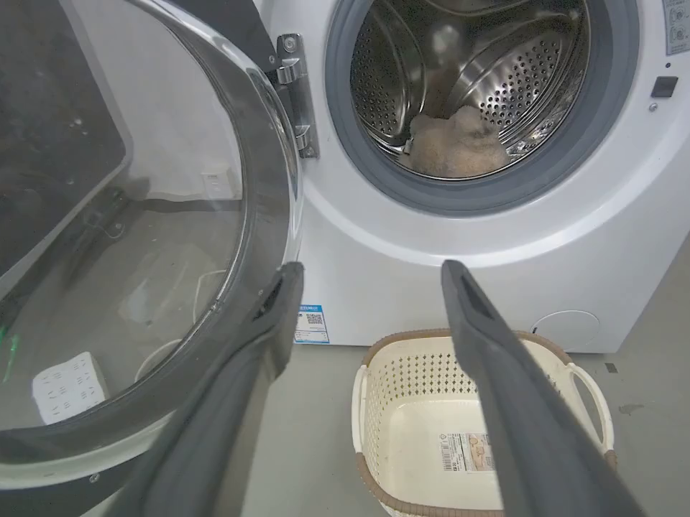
Along the camera's viewing axis, pixel (436,306) is 57.4 cm out.
Pixel (384,130) appears at a camera distance of 77.9 cm.
From where the picture was taken, pixel (518,45) is about 61.8 cm away.
Along the camera's viewing axis, pixel (333,241) is 52.4 cm out.
The distance of pixel (454,249) from pixel (333,241) is about 18.1 cm.
The segment joining pixel (436,306) and pixel (545,22) has a length of 53.8 cm.
The straight-line distance between pixel (289,406) and pixel (384,130) is 59.9 cm.
Measured from the camera, pixel (545,22) is 56.8 cm away.
